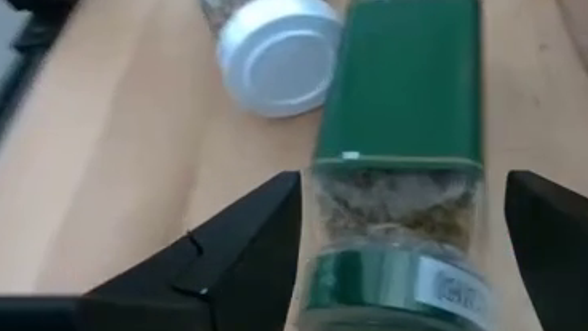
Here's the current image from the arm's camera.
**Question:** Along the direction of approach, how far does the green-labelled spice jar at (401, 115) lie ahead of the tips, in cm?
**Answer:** 2.0 centimetres more.

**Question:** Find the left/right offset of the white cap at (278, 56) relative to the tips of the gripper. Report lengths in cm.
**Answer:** Roughly 3.5 centimetres left for the white cap at (278, 56).

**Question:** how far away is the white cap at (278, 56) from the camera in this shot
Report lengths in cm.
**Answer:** Looks like 17.1 centimetres.

